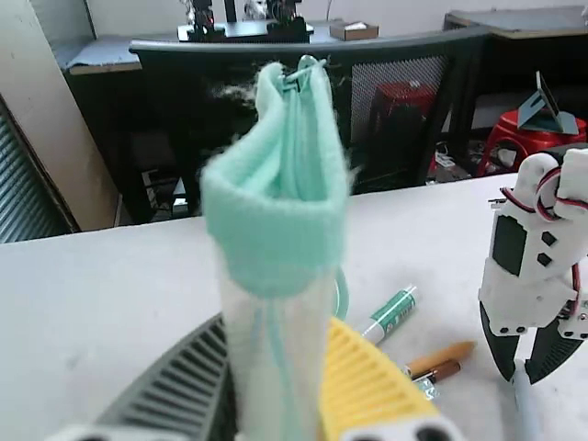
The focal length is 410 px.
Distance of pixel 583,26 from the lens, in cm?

Around 176.7 centimeters.

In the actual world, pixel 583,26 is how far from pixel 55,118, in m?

Around 2.070 meters.

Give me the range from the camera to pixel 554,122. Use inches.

Around 65.6 inches.

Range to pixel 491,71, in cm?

Around 208.1 centimeters.

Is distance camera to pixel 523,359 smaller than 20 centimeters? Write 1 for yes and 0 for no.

0

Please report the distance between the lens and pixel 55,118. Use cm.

Around 109.4 centimeters.

